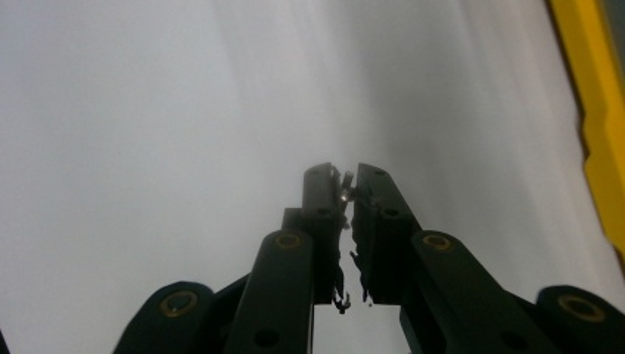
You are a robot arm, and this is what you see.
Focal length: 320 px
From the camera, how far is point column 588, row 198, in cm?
20.9 cm

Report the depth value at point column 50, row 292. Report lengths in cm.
19.9 cm

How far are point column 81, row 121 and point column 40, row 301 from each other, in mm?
115 mm

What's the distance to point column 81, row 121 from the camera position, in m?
0.195 m

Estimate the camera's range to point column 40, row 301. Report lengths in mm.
199 mm

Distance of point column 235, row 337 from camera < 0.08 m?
yes

